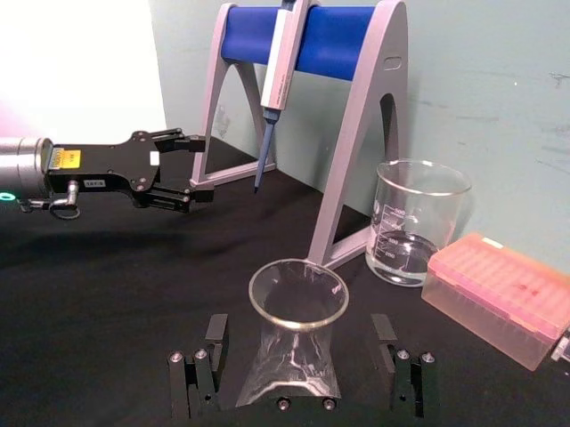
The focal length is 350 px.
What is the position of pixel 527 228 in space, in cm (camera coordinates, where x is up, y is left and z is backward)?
(-1.5, -25.1, -35.6)

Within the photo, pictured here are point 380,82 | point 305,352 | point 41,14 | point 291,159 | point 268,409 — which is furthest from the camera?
point 41,14

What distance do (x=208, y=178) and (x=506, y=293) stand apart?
450 mm

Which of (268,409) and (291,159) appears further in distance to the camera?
(291,159)

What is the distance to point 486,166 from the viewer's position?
372 millimetres

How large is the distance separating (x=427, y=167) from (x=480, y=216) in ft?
0.263

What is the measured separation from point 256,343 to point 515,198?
0.974 ft

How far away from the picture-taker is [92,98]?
919 mm

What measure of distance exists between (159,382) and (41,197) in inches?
7.83

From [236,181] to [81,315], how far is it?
343mm

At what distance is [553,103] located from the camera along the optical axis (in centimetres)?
31.1

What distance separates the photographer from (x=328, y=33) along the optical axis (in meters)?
0.364

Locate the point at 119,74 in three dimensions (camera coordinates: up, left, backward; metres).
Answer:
(0.375, 0.438, -0.935)

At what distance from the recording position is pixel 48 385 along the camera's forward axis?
10.66 inches

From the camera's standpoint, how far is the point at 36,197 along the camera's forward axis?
1.043 feet

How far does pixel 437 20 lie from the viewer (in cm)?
36.7

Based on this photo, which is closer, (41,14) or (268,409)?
(268,409)

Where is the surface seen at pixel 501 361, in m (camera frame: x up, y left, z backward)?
(-0.130, -0.192, -0.304)

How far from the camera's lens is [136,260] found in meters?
0.411

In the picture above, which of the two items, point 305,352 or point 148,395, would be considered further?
point 148,395

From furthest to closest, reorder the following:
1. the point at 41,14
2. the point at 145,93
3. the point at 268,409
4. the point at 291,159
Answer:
1. the point at 145,93
2. the point at 41,14
3. the point at 291,159
4. the point at 268,409

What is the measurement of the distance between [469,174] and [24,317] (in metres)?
0.479

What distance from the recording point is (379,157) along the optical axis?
48.1 cm
